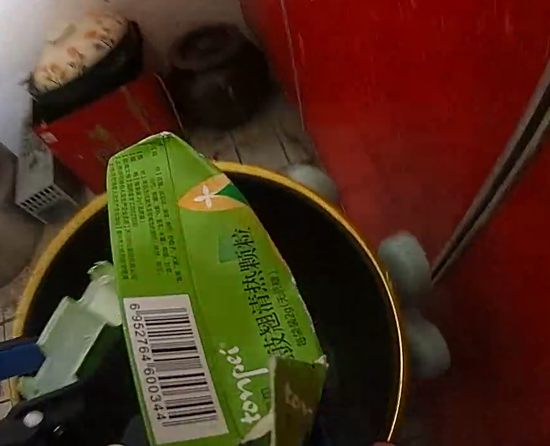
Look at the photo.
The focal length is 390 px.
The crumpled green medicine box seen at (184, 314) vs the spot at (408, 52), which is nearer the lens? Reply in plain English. The crumpled green medicine box seen at (184, 314), by the look of it.
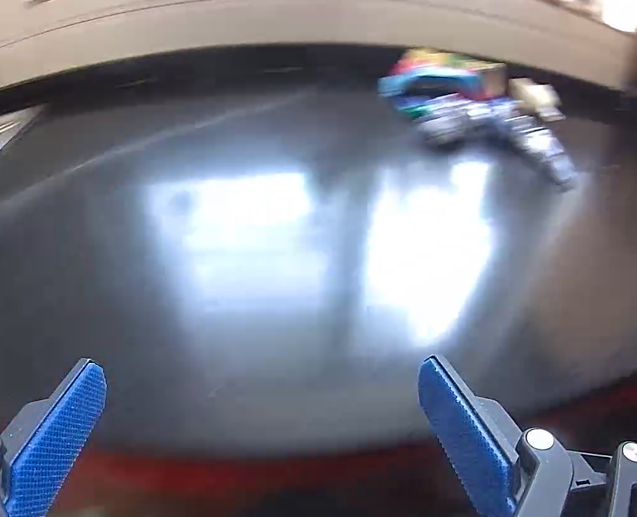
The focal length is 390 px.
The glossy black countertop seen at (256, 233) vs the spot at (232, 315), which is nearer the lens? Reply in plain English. The spot at (232, 315), by the look of it.
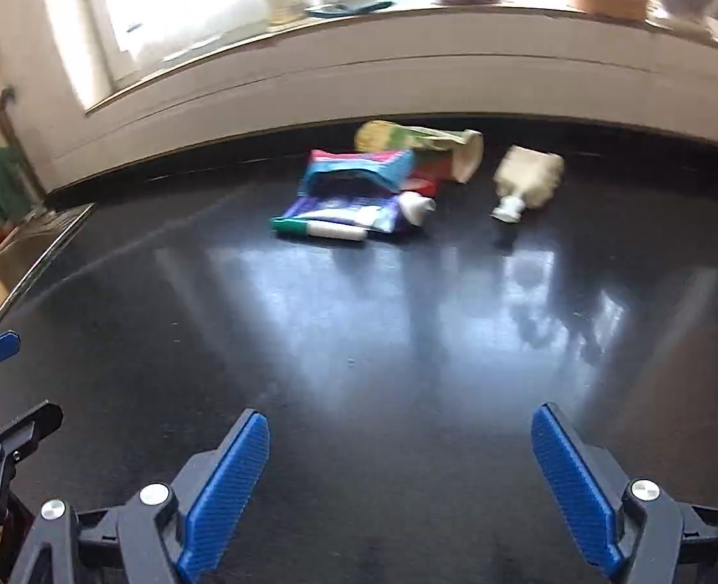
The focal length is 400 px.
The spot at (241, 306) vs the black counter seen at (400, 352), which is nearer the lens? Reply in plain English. The black counter seen at (400, 352), by the look of it.
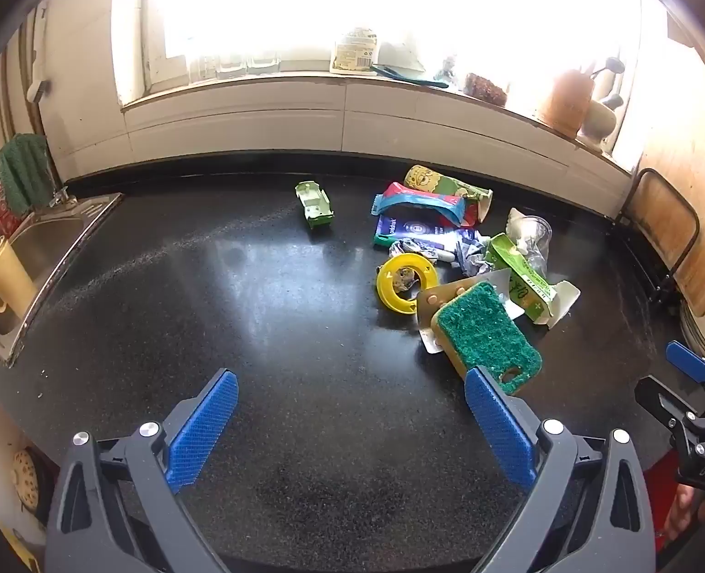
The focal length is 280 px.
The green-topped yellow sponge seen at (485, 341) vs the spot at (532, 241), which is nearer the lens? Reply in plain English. The green-topped yellow sponge seen at (485, 341), by the look of it.
